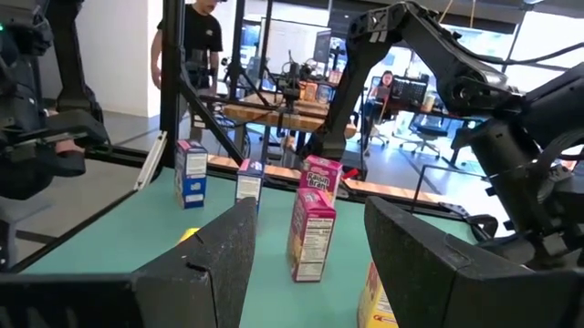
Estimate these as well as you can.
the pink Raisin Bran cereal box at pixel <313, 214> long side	0.137 m
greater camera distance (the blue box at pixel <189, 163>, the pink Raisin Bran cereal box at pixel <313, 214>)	the blue box
